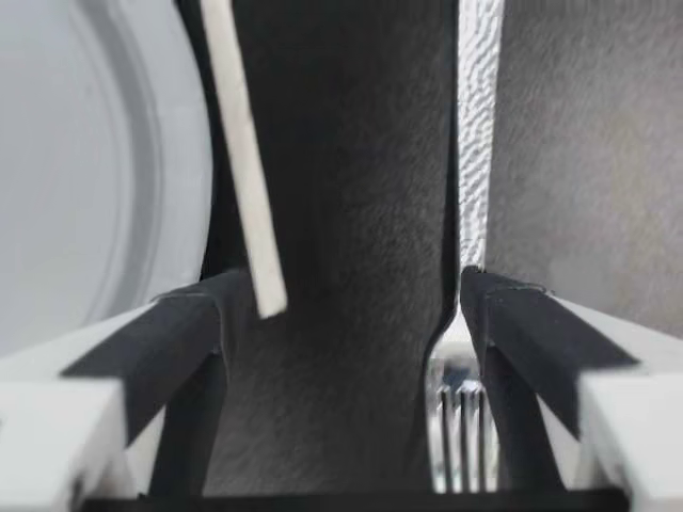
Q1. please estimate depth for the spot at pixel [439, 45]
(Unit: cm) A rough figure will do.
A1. I'd estimate 22cm.

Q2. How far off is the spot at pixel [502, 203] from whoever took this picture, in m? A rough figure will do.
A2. It's roughly 0.23m from the lens.

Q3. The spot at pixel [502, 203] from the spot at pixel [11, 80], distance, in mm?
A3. Straight line: 165mm.

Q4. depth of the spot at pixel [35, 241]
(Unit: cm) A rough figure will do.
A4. Estimated at 22cm.

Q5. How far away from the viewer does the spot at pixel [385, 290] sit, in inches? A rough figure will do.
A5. I'd say 9in.

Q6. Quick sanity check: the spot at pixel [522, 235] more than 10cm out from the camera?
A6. yes

